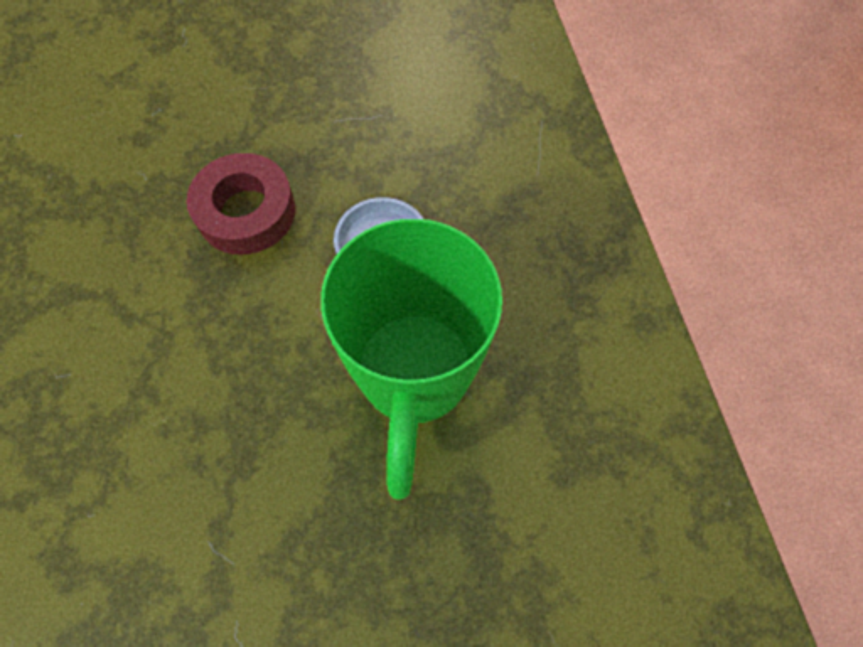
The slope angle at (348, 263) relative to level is 88 deg.
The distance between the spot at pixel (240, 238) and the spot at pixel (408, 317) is 109 millimetres.
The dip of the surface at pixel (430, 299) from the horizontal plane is 85 deg.
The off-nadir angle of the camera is 23 deg.
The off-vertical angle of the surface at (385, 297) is 5 deg.
